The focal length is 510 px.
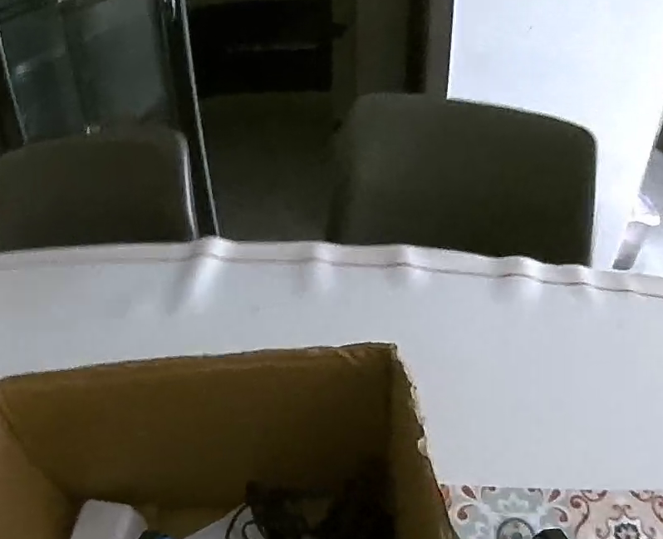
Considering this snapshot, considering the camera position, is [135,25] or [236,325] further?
[135,25]

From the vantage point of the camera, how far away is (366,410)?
0.269 metres

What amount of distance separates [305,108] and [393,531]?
3114 mm

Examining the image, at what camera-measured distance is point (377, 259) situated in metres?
0.571

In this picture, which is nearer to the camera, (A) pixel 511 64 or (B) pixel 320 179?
(A) pixel 511 64

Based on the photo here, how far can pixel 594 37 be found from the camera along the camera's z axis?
3.678 ft

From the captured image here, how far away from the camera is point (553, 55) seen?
46.14 inches

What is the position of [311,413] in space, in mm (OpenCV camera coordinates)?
(-11, 77, 267)

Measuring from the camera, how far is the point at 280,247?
595mm

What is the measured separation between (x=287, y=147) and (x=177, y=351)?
2.288 meters

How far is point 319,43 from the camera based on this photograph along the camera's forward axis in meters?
2.995

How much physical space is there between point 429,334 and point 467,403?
0.086 metres

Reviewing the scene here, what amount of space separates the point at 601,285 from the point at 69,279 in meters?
0.634

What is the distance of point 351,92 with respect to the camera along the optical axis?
1.565 meters

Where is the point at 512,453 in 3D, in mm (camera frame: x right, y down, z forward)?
(142, 139, 363)

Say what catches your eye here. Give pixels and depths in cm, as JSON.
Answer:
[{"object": "white square block", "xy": [105, 531], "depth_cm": 27.5}, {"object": "open cardboard box", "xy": [195, 409], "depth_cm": 26.0}]

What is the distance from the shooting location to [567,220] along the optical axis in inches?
27.18

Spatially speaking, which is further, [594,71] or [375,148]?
[594,71]
